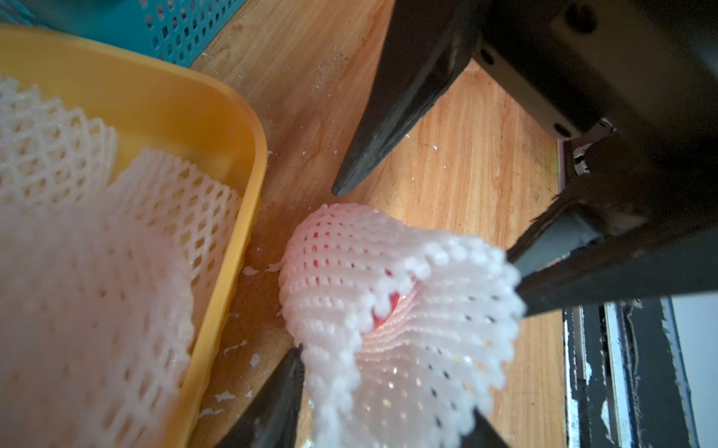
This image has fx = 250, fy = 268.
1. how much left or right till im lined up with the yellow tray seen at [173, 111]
left 118 millimeters
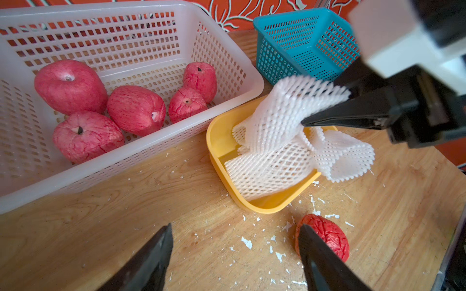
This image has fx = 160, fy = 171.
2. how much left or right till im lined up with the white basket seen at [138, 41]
left 191 millimeters
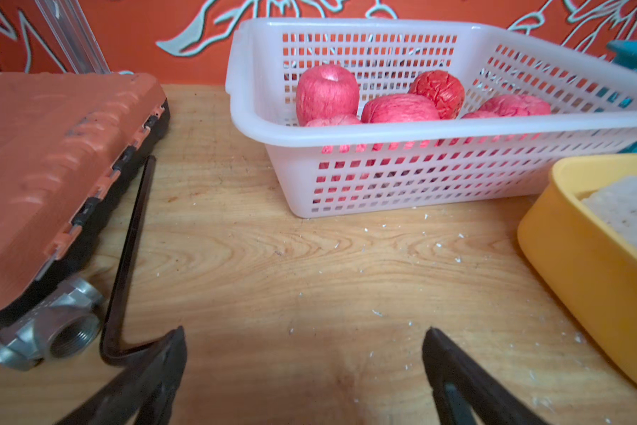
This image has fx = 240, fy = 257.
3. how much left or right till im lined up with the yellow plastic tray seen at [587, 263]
right 179 millimeters
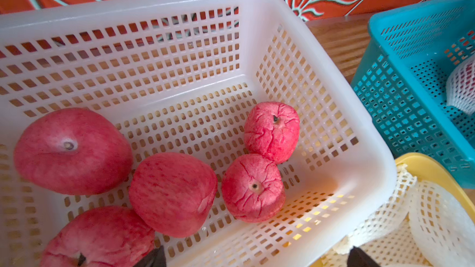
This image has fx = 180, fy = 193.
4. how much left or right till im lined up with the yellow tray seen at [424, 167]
right 215 millimeters
